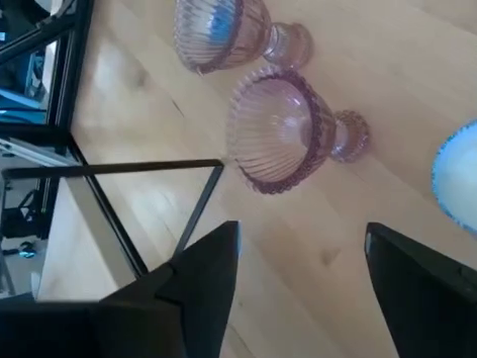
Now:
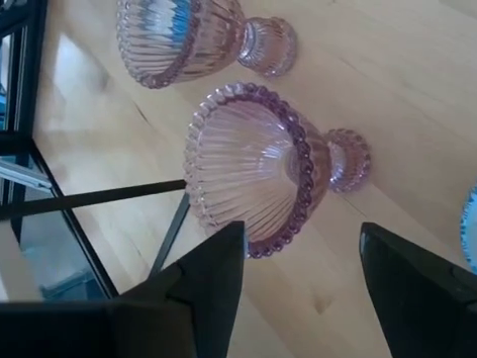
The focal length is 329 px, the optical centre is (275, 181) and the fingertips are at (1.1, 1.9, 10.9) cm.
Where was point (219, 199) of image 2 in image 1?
[249, 155]
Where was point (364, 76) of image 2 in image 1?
[364, 67]
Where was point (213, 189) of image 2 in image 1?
[245, 148]
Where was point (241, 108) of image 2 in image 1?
[270, 86]
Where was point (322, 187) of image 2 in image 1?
[327, 151]
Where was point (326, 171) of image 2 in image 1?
[331, 140]
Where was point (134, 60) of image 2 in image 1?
[185, 52]
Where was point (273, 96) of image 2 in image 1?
[298, 75]
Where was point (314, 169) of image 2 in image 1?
[322, 136]
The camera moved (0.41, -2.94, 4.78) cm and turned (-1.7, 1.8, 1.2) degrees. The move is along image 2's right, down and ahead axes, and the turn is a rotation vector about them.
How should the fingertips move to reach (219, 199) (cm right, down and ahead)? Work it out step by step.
In image 1: (249, 155)
Lens distortion: small
With the camera's turn undone = (249, 155) rotated by (1.7, -1.8, -1.2) degrees = (238, 146)
Disparity in y = 146 - 199 = -53 px
Pixels from centre = 146 - 181 = -35 px
Depth = (focal length · move down - pixels from centre · move ahead) / disparity = (329 · (-2.94) - (-35) · 4.78) / (-53) = (-967.26 - (-167.3)) / (-53) = -799.96 / (-53) = 15.1 cm
Right of the camera = (x - centre x) · depth / focal length = (219 - 275) · 15.1 / 329 = -2.6 cm
Down from the camera = (y - centre y) · depth / focal length = (199 - 181) · 15.1 / 329 = 0.8 cm
Offset = (right, down, depth) - fingertips = (-2.6, 0.8, 15.1) - (1.1, 1.9, 10.9) = (-3.7, -1.1, 4.2) cm
Between the fingers? no
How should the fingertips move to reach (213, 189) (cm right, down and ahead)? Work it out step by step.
In image 1: (245, 148)
Lens distortion: small
With the camera's turn undone = (245, 148) rotated by (1.7, -1.8, -1.2) degrees = (234, 139)
Disparity in y = 139 - 189 = -50 px
Pixels from centre = 139 - 181 = -42 px
Depth = (focal length · move down - pixels from centre · move ahead) / disparity = (329 · (-2.94) - (-42) · 4.78) / (-50) = (-967.26 - (-200.76)) / (-50) = -766.5 / (-50) = 15.3 cm
Right of the camera = (x - centre x) · depth / focal length = (213 - 275) · 15.3 / 329 = -2.9 cm
Down from the camera = (y - centre y) · depth / focal length = (189 - 181) · 15.3 / 329 = 0.4 cm
Offset = (right, down, depth) - fingertips = (-2.9, 0.4, 15.3) - (1.1, 1.9, 10.9) = (-4.0, -1.5, 4.4) cm
Between the fingers? no
